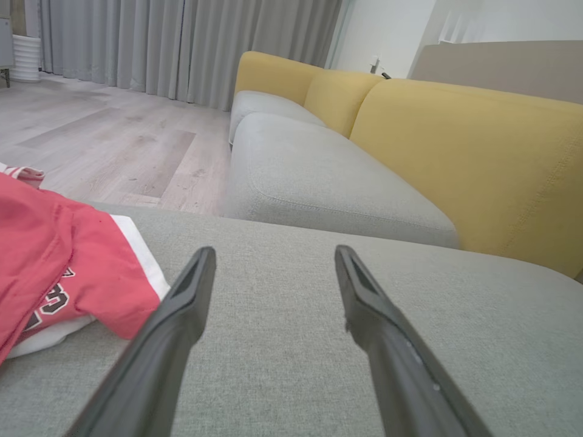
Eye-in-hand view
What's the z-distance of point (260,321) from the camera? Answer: Close to 9.5 inches.
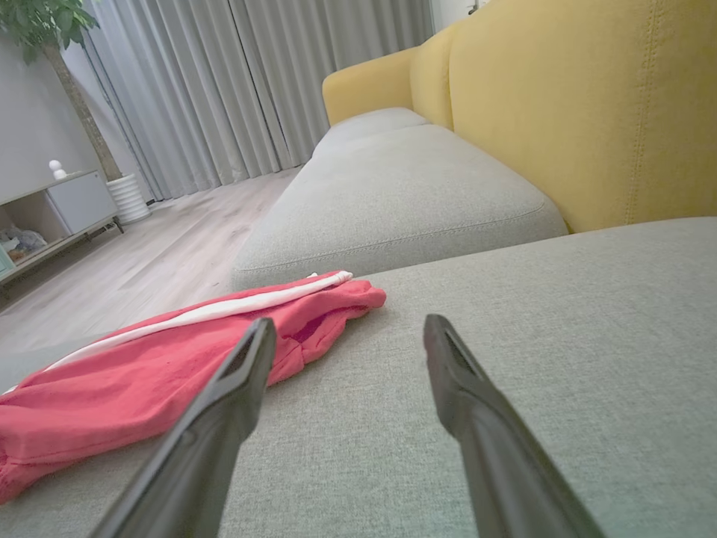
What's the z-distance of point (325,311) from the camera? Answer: Close to 10.7 inches.
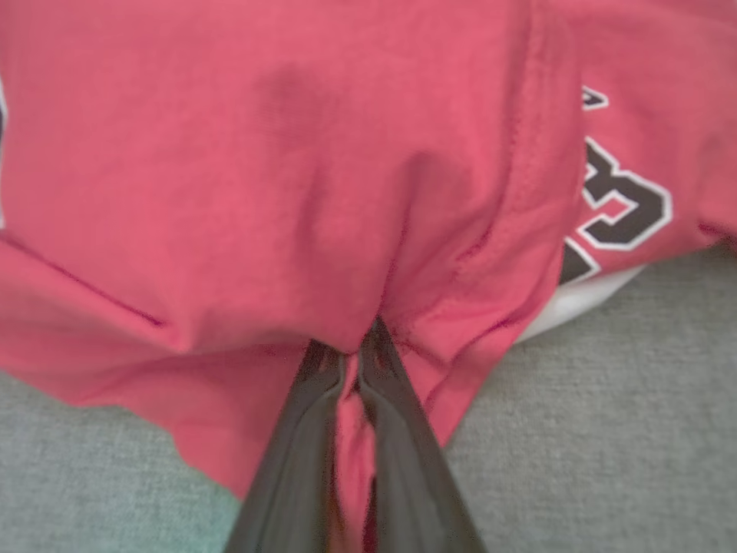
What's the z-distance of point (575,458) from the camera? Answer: Close to 3.3 inches.
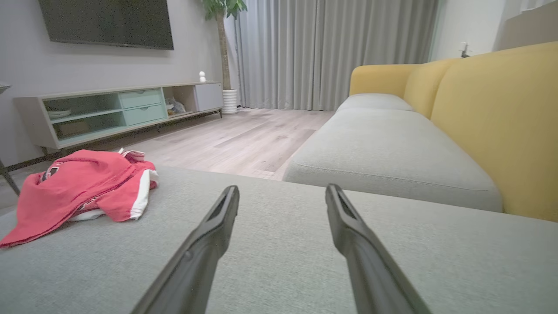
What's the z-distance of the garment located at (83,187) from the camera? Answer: Close to 13.4 inches.
